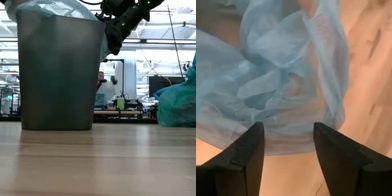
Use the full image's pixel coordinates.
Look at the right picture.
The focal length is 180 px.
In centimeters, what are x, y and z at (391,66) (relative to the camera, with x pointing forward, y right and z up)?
(39.2, 20.2, 6.5)

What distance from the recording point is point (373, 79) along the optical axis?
383mm

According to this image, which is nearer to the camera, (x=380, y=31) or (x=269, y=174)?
(x=269, y=174)

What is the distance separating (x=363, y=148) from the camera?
73 millimetres

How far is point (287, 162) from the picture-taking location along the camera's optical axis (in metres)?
0.321

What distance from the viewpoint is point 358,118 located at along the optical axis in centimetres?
34.9

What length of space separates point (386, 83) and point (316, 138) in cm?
33.3

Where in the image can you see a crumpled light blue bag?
(236, 76)

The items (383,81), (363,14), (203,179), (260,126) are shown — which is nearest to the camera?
(203,179)

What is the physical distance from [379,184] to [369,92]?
0.345 m

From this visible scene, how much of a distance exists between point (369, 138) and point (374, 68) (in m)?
0.153

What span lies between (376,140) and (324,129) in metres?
0.276

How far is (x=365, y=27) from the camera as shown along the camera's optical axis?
0.446m

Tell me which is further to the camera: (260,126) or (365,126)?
(365,126)

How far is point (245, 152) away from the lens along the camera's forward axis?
6.4 centimetres

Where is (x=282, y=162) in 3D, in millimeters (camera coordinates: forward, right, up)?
(322, -22, -119)

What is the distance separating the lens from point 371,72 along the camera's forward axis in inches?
15.36

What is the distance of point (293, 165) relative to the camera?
0.318m
